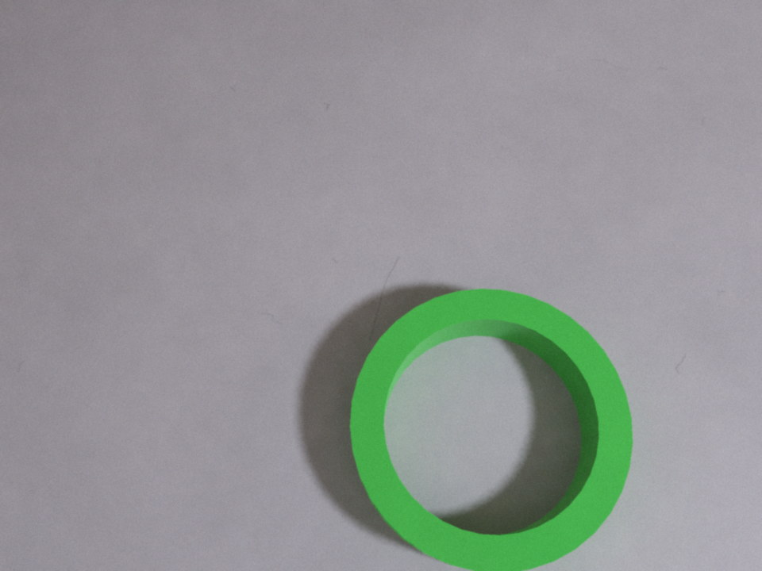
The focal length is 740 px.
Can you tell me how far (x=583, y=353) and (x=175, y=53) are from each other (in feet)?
0.736

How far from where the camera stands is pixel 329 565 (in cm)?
27.0

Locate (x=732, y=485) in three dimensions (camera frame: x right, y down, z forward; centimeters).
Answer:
(13.2, 7.5, 28.0)

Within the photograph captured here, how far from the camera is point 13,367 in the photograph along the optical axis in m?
0.293

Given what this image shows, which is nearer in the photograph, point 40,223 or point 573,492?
point 573,492

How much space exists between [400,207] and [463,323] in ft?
0.214

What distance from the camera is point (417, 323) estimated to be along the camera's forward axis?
275mm

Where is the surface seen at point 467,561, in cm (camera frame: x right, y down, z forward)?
(2.9, 9.2, 24.8)

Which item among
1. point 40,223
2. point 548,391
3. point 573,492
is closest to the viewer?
point 573,492

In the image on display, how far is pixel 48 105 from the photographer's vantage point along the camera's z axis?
0.332m

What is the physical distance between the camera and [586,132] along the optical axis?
0.329 m

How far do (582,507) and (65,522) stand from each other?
0.612ft

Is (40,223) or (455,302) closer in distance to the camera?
(455,302)

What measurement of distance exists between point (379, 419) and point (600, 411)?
0.257ft

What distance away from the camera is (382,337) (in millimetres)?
273

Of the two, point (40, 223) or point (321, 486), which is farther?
point (40, 223)

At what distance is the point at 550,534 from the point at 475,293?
8.8 cm

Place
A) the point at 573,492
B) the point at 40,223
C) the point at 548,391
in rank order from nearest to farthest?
the point at 573,492
the point at 548,391
the point at 40,223

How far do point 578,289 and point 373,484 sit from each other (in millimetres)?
118

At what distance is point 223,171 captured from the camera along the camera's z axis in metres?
0.322

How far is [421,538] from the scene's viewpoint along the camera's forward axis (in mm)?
250

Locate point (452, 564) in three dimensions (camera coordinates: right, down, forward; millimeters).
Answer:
(24, 93, 248)

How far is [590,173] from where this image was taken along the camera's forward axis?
1.057ft
